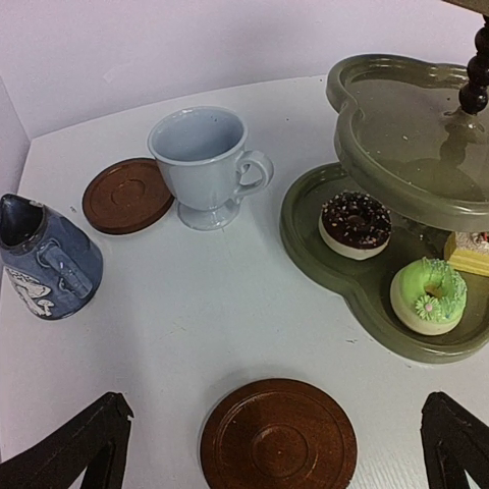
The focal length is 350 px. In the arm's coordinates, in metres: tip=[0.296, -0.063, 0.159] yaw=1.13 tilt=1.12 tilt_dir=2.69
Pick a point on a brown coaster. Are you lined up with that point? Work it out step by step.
Brown coaster: pixel (277, 433)
Going straight down, the gripper lands at: (268, 450)
Offset right in the image: about 0.007 m
Offset up in the image: about 0.012 m
Image right, in the arm's axes = (cos(yaw), sin(yaw)) = (cos(1.13), sin(1.13)) = (0.427, 0.904)
Image up, in the arm's axes = (-sin(yaw), cos(yaw)) = (-0.904, 0.427)
Move = offset right * image right + offset up * image up = 0.007 * (0.427, 0.904) + 0.012 * (-0.904, 0.427) = (-0.008, 0.011) m
New position = tip + move = (0.296, -0.063) + (-0.008, 0.011) = (0.288, -0.052) m
Length of the move = sqrt((-0.008)^2 + 0.011^2) = 0.014 m
Lined up (within 0.02 m)? 0.014 < 0.02, so yes
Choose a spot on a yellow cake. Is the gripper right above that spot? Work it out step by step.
Yellow cake: pixel (469, 254)
Going straight down, the gripper lands at: (268, 450)
Offset right in the image: about 0.185 m
Offset up in the image: about 0.155 m
Image right, in the arm's axes = (cos(yaw), sin(yaw)) = (cos(1.13), sin(1.13)) = (0.427, 0.904)
Image up, in the arm's axes = (-sin(yaw), cos(yaw)) = (-0.904, 0.427)
Move = offset right * image right + offset up * image up = 0.185 * (0.427, 0.904) + 0.155 * (-0.904, 0.427) = (-0.061, 0.233) m
New position = tip + move = (0.296, -0.063) + (-0.061, 0.233) = (0.235, 0.170) m
Length of the move = sqrt((-0.061)^2 + 0.233^2) = 0.241 m
Lined up (within 0.02 m)? 0.241 >= 0.02, so no
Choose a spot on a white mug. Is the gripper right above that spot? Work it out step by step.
White mug: pixel (196, 145)
Going straight down, the gripper lands at: (268, 450)
Offset right in the image: about -0.075 m
Offset up in the image: about 0.250 m
Image right, in the arm's axes = (cos(yaw), sin(yaw)) = (cos(1.13), sin(1.13)) = (0.427, 0.904)
Image up, in the arm's axes = (-sin(yaw), cos(yaw)) = (-0.904, 0.427)
Move = offset right * image right + offset up * image up = -0.075 * (0.427, 0.904) + 0.250 * (-0.904, 0.427) = (-0.258, 0.039) m
New position = tip + move = (0.296, -0.063) + (-0.258, 0.039) = (0.038, -0.024) m
Length of the move = sqrt((-0.258)^2 + 0.039^2) = 0.261 m
Lined up (within 0.02 m)? 0.261 >= 0.02, so no
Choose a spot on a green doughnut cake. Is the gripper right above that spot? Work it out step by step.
Green doughnut cake: pixel (428, 289)
Going straight down, the gripper lands at: (268, 450)
Offset right in the image: about 0.135 m
Offset up in the image: about 0.122 m
Image right, in the arm's axes = (cos(yaw), sin(yaw)) = (cos(1.13), sin(1.13)) = (0.427, 0.904)
Image up, in the arm's axes = (-sin(yaw), cos(yaw)) = (-0.904, 0.427)
Move = offset right * image right + offset up * image up = 0.135 * (0.427, 0.904) + 0.122 * (-0.904, 0.427) = (-0.053, 0.174) m
New position = tip + move = (0.296, -0.063) + (-0.053, 0.174) = (0.243, 0.111) m
Length of the move = sqrt((-0.053)^2 + 0.174^2) = 0.182 m
Lined up (within 0.02 m)? 0.182 >= 0.02, so no
